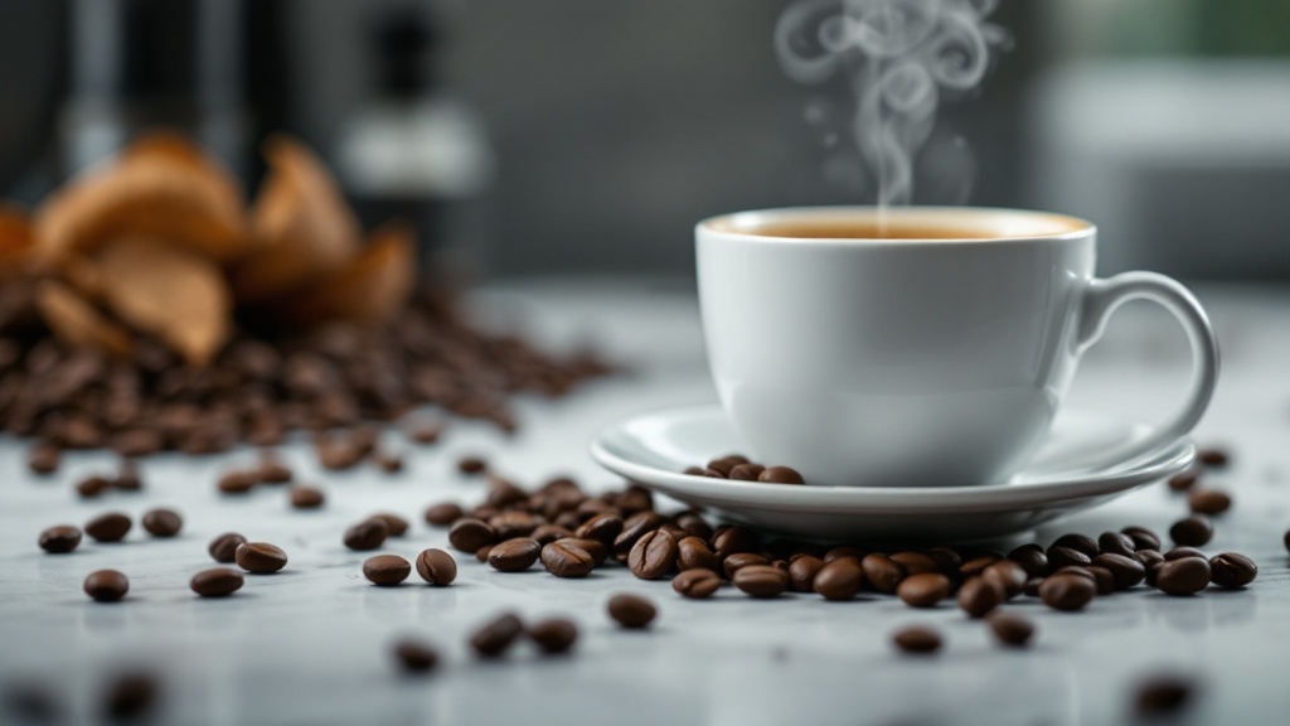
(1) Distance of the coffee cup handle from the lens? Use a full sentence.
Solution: The camera is separated from the coffee cup handle by 0.500 m.
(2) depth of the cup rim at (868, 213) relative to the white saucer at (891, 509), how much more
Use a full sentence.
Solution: The cup rim at (868, 213) sits deeper in the scene than the white saucer at (891, 509), by 0.103 m.
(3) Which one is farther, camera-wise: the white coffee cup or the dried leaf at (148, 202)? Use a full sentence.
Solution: Between the white coffee cup and the dried leaf at (148, 202), the one lying at greater depth is the dried leaf.
